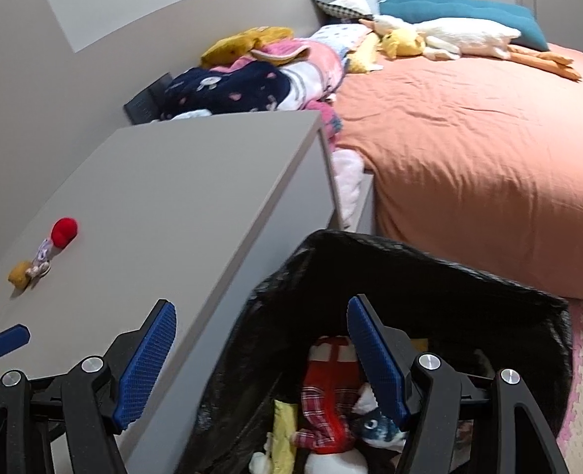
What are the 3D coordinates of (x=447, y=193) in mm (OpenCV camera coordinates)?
(399, -105, 691)

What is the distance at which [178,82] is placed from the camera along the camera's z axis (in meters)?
0.608

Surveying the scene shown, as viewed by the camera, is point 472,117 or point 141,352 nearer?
point 141,352

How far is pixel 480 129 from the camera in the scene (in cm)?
71.6

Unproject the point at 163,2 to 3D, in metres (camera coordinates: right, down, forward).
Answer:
(-0.329, -0.635, 0.578)

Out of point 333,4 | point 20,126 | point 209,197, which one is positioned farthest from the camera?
point 333,4

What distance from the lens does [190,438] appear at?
22.4 cm

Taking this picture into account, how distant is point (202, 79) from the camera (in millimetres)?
584

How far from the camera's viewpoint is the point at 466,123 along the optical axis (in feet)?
2.439

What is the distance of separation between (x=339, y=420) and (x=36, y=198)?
0.665 m

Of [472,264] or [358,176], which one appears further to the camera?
[472,264]

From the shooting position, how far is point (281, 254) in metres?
0.344

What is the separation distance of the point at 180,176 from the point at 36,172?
370 millimetres

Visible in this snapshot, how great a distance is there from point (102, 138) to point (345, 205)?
0.569 meters

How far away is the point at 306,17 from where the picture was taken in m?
1.301

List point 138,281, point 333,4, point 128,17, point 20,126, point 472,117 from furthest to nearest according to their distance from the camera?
point 333,4
point 472,117
point 128,17
point 20,126
point 138,281

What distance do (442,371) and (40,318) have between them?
0.388m

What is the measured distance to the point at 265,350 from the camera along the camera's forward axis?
0.322 metres

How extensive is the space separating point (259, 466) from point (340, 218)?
0.429 m

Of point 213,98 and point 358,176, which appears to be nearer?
point 213,98

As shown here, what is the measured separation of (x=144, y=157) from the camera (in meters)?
0.436

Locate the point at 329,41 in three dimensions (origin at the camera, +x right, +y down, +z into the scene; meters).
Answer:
(0.193, -0.874, 1.149)

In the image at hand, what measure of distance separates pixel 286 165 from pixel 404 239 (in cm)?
61.9
